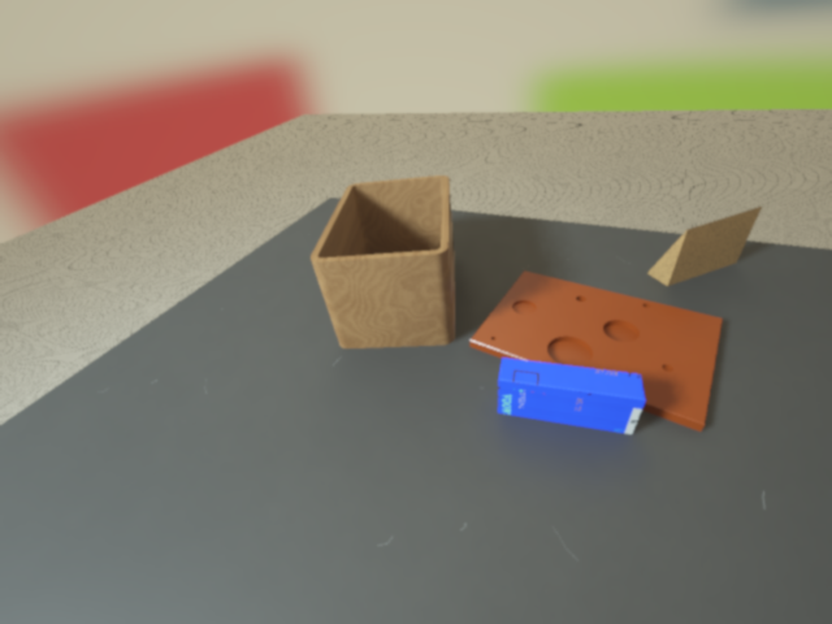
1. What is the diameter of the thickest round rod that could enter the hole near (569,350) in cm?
3.8
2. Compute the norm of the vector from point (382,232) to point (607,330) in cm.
28.7
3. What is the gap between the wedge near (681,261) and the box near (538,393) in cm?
18.0
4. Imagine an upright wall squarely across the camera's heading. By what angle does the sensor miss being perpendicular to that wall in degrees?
51
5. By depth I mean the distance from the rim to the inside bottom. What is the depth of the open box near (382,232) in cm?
9.8
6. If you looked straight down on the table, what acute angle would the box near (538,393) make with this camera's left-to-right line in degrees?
16
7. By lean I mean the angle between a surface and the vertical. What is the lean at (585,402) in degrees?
0
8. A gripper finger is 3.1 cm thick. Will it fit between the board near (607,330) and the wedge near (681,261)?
yes
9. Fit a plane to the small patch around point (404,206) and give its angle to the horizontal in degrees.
90
